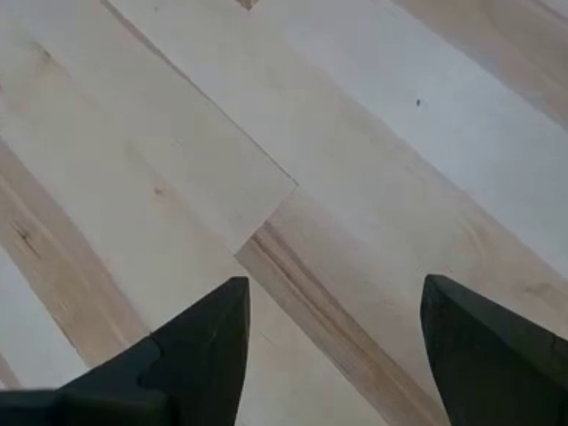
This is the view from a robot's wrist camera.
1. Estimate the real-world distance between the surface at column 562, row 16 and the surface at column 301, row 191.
5.1 inches or so.
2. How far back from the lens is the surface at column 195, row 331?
Somewhere near 3.1 inches.
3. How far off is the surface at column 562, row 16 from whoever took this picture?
Looks like 7.6 inches.
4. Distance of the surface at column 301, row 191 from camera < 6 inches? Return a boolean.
False
